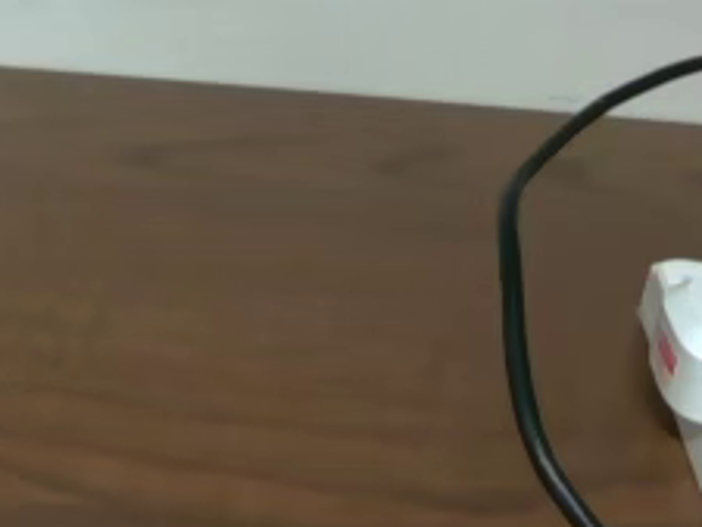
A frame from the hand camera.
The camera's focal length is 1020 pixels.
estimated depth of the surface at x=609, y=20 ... 23.0 in
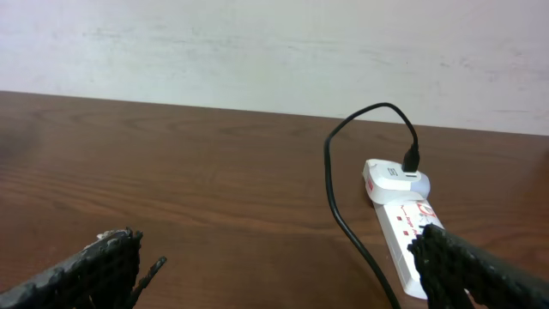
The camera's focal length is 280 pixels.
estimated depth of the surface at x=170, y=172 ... 16.2 in
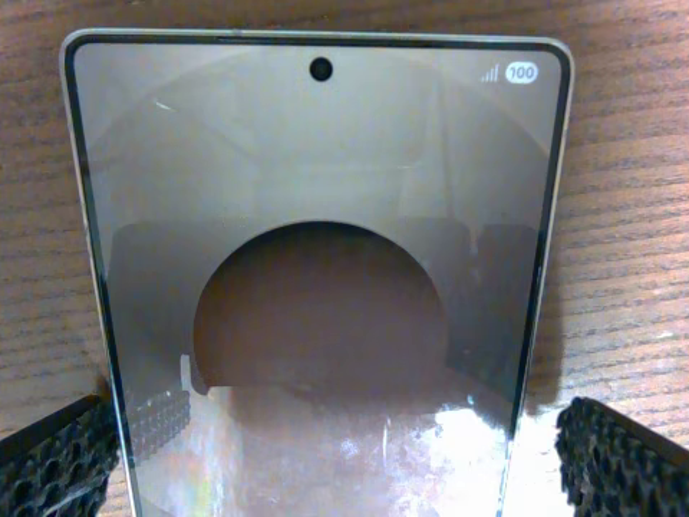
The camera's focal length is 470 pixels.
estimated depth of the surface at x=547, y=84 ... 3.2 in
